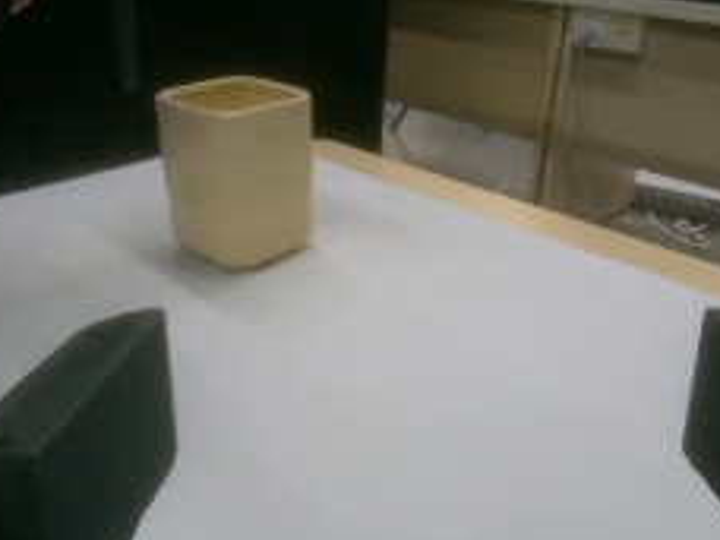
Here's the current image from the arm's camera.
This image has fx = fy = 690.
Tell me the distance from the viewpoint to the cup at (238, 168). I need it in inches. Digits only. 16.6
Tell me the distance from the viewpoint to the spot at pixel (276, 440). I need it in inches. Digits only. 12.4
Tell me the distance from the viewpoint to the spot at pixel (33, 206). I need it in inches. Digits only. 21.4
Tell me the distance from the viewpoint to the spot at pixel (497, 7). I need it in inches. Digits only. 69.9
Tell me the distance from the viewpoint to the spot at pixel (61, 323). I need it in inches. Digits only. 15.7
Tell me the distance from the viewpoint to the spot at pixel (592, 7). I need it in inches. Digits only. 63.1
